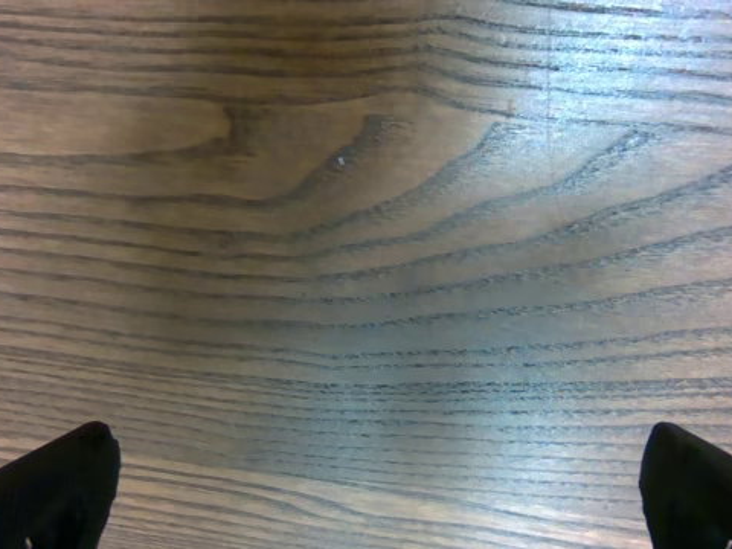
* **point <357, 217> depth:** 0.132 meters
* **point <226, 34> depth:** 0.120 meters
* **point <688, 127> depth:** 0.113 meters
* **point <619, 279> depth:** 0.129 meters
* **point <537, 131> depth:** 0.118 meters
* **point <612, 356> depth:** 0.137 meters
